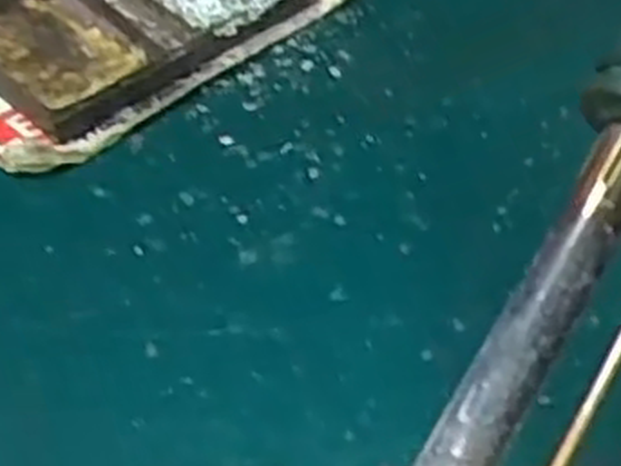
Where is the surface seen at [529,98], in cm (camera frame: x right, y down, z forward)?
(7.2, -4.4, 35.3)

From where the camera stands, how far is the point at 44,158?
332 mm

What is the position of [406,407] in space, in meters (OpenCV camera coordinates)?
(0.025, 0.045, 0.276)

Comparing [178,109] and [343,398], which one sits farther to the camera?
[178,109]

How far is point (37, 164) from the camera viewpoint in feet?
1.090

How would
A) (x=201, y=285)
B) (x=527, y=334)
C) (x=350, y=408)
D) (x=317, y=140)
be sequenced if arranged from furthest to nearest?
(x=317, y=140)
(x=201, y=285)
(x=350, y=408)
(x=527, y=334)

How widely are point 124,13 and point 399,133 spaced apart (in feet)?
0.349

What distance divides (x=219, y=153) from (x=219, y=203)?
23 mm

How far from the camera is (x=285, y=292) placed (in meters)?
0.303

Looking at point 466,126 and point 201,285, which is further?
point 466,126

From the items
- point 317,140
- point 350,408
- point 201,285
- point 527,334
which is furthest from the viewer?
point 317,140

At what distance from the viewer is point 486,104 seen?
1.164ft

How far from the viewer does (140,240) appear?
1.041ft

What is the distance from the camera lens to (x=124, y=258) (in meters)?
0.313

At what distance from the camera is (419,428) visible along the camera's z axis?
27.1 cm

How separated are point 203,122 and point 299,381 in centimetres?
10.8

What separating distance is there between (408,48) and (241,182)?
0.278 feet

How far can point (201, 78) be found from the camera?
36.4cm

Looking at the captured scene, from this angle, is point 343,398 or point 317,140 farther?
point 317,140

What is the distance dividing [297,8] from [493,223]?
11.4 centimetres

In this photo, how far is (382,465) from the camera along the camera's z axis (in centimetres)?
26.3

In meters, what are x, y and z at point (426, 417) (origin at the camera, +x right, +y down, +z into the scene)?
(0.030, 0.047, 0.273)

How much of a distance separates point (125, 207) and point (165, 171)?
0.065 feet
